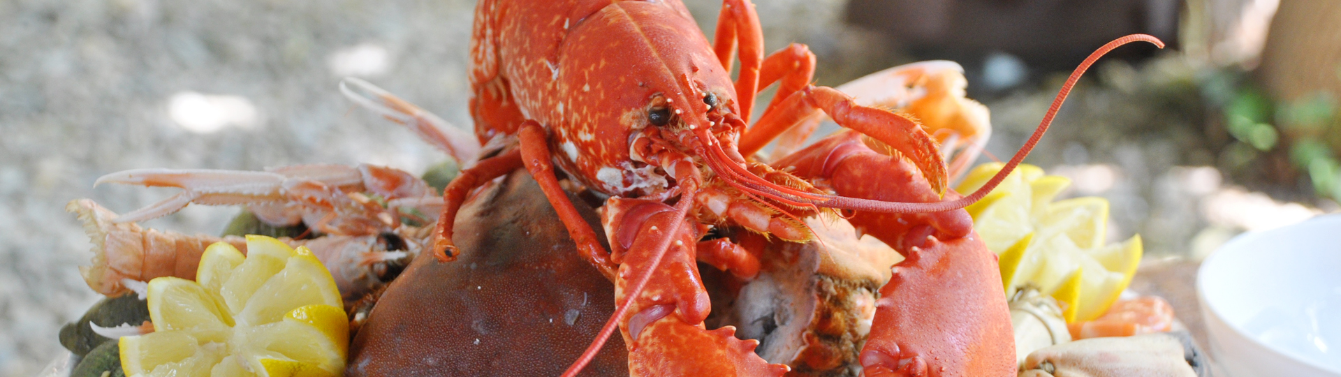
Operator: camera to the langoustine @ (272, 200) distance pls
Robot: 32.2 cm
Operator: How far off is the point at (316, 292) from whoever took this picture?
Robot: 27.4 cm
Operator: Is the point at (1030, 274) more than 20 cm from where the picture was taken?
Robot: yes
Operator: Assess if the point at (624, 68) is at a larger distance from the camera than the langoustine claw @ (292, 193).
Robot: no
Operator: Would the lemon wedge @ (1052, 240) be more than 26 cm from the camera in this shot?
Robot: yes
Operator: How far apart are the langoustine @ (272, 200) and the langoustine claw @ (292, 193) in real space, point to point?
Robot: 0.9 cm
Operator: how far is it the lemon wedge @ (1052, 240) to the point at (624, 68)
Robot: 18.0 cm
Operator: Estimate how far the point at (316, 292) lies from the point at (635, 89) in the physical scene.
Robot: 11.4 cm
